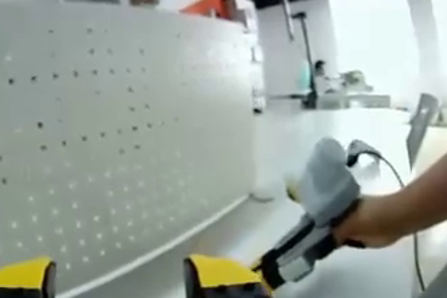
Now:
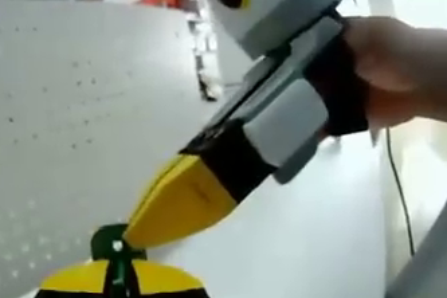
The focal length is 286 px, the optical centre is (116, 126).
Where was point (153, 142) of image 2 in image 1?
[208, 150]
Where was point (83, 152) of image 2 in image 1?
[145, 154]
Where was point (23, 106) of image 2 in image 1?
[93, 106]
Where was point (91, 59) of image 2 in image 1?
[157, 65]
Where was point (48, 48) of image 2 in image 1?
[119, 52]
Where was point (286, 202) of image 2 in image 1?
hidden
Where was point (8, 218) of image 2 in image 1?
[69, 212]
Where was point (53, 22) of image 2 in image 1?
[123, 27]
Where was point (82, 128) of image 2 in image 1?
[145, 131]
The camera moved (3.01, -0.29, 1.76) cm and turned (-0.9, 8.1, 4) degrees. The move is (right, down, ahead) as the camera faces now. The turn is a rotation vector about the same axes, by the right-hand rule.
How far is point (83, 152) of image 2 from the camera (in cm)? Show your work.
Match in image 1: (145, 154)
Lens distortion: small
Without the rotation = (145, 154) rotated by (0.9, -8.1, -4) degrees = (106, 149)
Disparity in x = 106 − 83 = 23 px
Pixels from centre = 106 − 116 = -10 px
Depth = (focal length × move right − pixels from centre × move ahead) / disparity = (286 × 3.01 − (-10) × 1.76) / 23 = (860.86 − (-17.6)) / 23 = 878.46 / 23 = 38.2 cm
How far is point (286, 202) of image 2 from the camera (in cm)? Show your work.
Match in image 1: hidden, so can't triangulate
Estimated depth ≈ 42.7 cm
